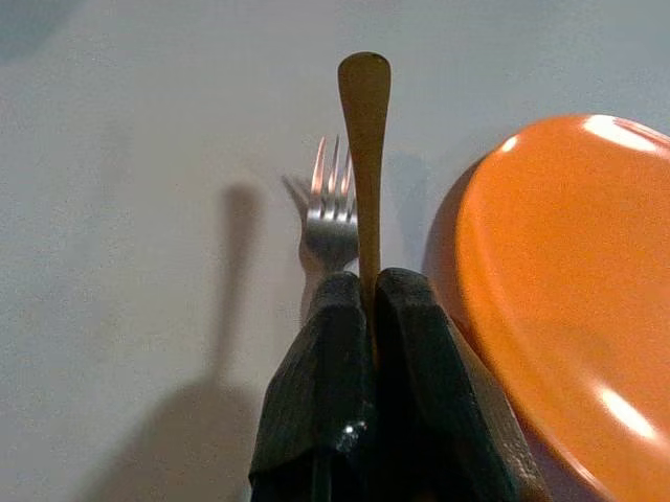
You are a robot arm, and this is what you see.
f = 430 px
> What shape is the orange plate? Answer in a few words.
Round, like a circle
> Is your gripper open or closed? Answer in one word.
Closed
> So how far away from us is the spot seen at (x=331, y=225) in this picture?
It's roughly 18.3 cm from the lens.
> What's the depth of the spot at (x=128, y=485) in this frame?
Somewhere near 11.8 cm.
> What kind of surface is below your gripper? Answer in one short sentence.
It is a plain, light grey surface.
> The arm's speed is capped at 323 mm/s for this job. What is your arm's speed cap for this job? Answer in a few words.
323 mm/s
